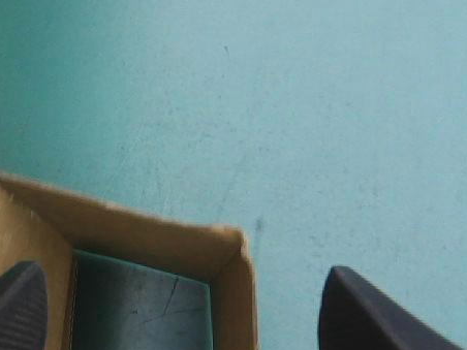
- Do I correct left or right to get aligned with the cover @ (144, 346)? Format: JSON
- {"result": "left"}
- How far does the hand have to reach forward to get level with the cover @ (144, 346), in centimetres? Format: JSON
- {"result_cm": 18.7}
